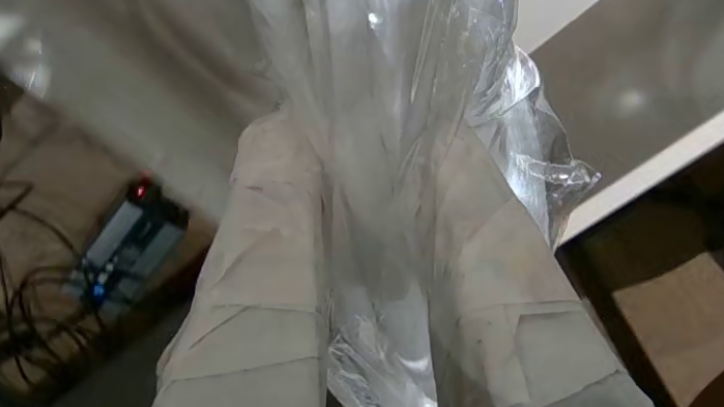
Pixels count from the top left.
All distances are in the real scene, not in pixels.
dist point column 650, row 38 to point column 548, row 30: 7 centimetres
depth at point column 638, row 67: 37 centimetres
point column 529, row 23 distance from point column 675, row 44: 9 centimetres
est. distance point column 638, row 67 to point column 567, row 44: 6 centimetres
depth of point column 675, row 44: 37 centimetres
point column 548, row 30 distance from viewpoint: 43 centimetres
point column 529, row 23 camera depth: 43 centimetres
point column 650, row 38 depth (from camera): 38 centimetres
